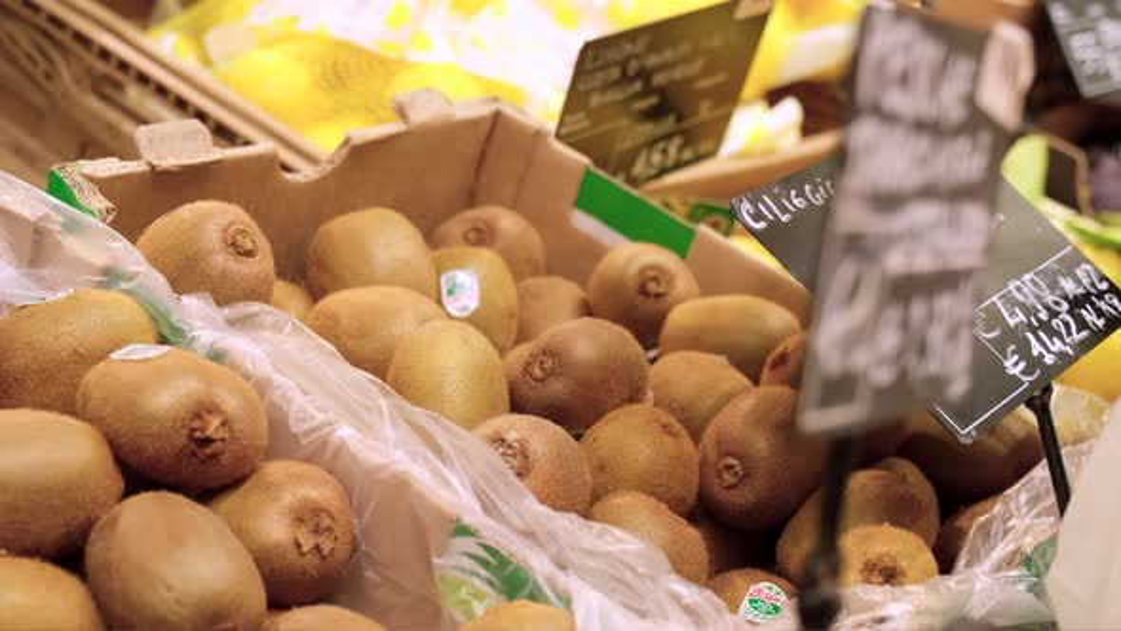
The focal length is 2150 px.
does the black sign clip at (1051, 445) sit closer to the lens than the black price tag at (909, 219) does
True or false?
false
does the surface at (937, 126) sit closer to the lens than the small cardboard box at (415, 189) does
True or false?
true
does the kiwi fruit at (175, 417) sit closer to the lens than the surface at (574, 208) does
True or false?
true
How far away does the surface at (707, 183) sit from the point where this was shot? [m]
1.136 m
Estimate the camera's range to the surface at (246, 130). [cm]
98.1 cm
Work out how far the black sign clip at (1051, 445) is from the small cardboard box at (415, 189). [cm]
35.1 cm
